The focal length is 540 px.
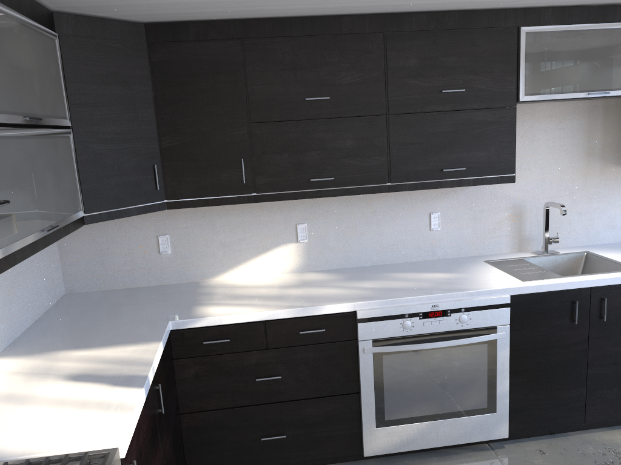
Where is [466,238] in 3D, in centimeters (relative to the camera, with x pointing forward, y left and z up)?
(335, -97, 1)

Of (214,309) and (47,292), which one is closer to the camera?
(214,309)

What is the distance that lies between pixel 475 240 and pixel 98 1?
7.97ft

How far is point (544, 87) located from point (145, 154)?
2118 millimetres

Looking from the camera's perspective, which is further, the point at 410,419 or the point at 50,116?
the point at 410,419

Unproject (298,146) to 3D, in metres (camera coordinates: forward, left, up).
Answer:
(2.78, 0.06, 0.49)

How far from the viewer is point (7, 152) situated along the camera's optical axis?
1.67 meters

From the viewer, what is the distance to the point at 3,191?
163 centimetres

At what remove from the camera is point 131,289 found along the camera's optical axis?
10.2ft

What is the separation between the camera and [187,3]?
2290 millimetres

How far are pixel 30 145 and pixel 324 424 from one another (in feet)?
6.09

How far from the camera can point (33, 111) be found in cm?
191

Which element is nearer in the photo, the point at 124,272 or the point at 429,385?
the point at 429,385

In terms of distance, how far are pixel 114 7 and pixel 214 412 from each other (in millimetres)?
1903

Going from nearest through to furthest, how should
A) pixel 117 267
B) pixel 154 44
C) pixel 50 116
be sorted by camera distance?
pixel 50 116
pixel 154 44
pixel 117 267

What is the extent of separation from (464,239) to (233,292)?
4.83 ft

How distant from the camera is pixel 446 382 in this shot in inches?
108

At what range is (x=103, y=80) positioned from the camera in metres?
2.43

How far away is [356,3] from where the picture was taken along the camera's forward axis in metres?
2.49

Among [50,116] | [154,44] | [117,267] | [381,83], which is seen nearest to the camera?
[50,116]

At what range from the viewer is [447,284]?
9.28 ft

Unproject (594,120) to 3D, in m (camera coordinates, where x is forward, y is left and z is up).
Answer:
(3.31, -1.74, 0.74)

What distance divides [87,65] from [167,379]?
1.43 m
